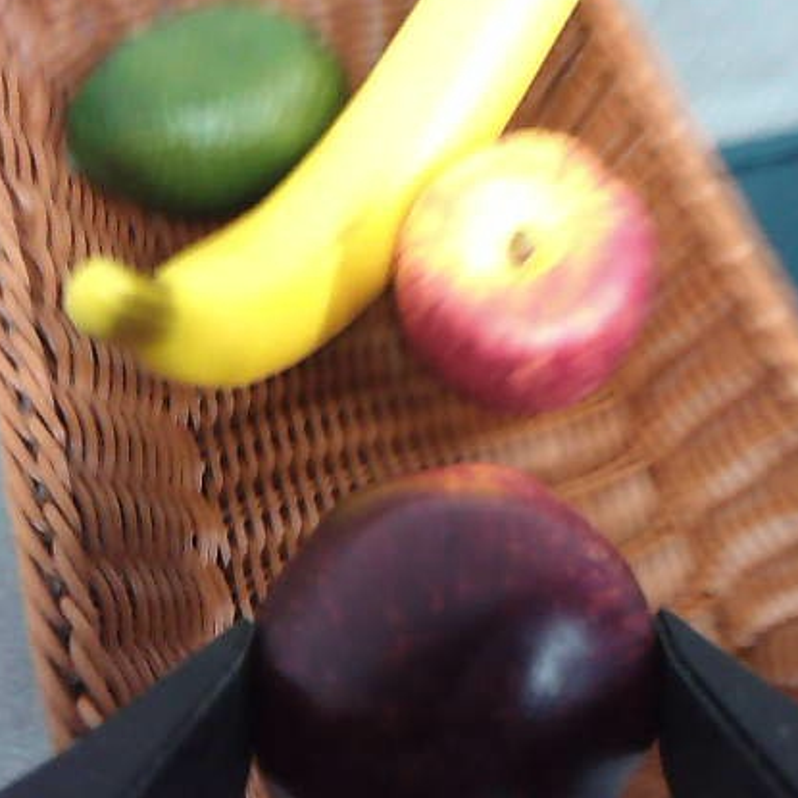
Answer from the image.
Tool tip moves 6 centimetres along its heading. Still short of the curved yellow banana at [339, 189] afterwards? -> Yes
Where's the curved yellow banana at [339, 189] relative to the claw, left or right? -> Left
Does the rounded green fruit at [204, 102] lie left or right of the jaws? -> Left
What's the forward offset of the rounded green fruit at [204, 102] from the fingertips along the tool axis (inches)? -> 6.0 inches
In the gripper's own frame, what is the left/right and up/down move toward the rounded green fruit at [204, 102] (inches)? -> Left: 2.8 inches, then up: 2.8 inches
